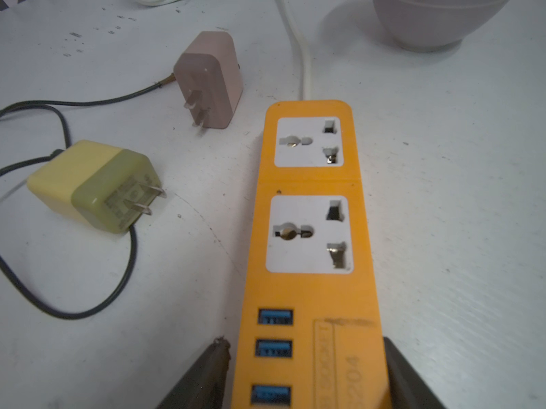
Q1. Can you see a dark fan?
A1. nope

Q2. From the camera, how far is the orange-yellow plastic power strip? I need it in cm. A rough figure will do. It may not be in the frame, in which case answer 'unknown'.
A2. 11cm

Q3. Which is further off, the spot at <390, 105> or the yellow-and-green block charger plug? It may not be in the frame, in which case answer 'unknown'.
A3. the spot at <390, 105>

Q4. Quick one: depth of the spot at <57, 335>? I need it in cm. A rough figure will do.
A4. 11cm

